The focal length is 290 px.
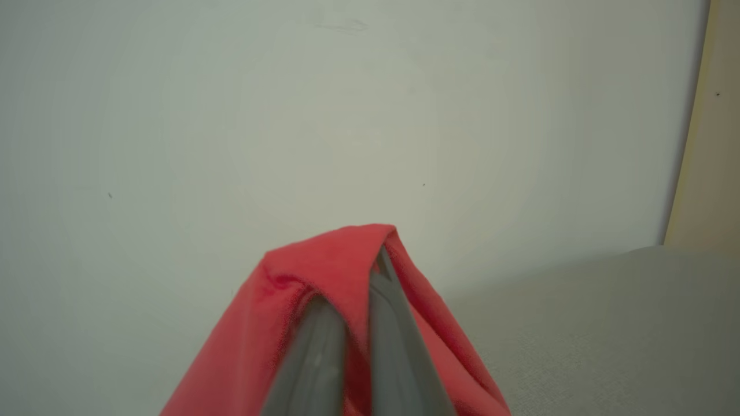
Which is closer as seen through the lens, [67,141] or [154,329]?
[67,141]

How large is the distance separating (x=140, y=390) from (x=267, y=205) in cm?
46.9

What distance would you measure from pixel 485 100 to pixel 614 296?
0.42 metres

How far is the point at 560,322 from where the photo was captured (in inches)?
15.01

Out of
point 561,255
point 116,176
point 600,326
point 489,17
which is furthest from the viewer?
point 561,255

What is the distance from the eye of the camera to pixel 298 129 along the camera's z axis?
0.50 m

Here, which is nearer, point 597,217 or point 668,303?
point 668,303

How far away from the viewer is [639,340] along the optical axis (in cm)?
33.3

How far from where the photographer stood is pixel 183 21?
16.72 inches

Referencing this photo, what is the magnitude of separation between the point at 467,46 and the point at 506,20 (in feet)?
0.32

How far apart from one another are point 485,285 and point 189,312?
65.3 cm

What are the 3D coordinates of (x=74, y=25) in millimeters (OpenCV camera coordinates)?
(-426, -265, 388)

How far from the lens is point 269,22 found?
0.46 meters

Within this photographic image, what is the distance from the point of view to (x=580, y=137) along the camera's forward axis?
0.66m

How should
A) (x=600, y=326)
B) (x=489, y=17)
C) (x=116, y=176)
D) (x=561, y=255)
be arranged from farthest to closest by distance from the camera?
(x=561, y=255) → (x=489, y=17) → (x=116, y=176) → (x=600, y=326)

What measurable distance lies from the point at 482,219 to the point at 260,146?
19.18 inches

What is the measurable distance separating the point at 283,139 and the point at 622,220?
0.91 meters

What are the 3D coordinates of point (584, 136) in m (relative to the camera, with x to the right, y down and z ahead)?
(0.505, -0.171, 0.661)

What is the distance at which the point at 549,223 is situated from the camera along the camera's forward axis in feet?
2.27

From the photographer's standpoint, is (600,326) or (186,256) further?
(186,256)

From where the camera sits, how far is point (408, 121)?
0.55m

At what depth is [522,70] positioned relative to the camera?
1.915ft

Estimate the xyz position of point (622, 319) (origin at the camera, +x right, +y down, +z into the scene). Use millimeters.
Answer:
(360, 158, 373)
